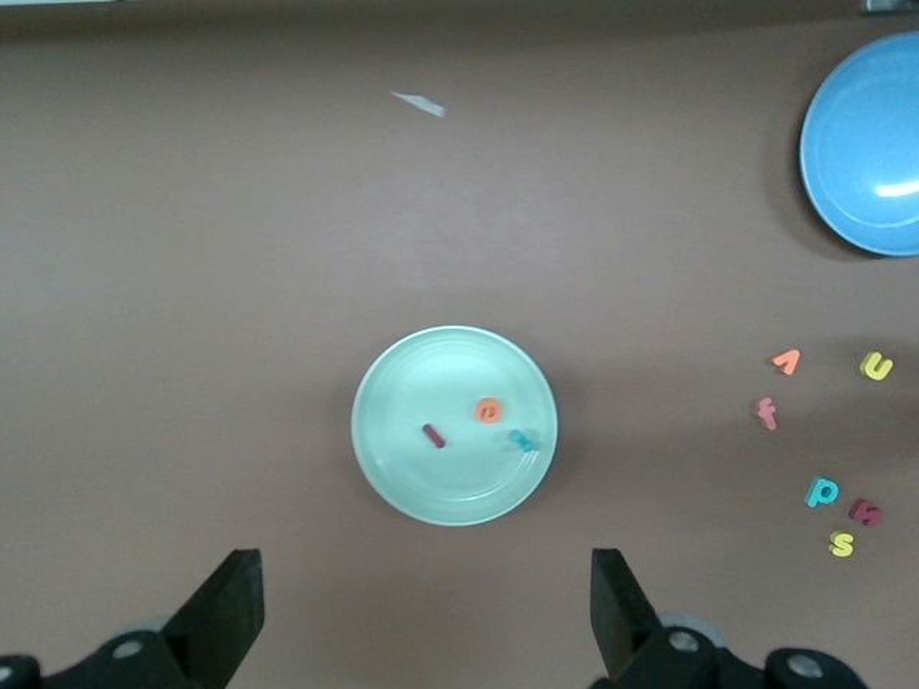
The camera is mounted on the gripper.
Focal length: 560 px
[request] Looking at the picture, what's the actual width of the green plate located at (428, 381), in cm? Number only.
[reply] 20
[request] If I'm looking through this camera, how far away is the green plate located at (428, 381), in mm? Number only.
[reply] 551
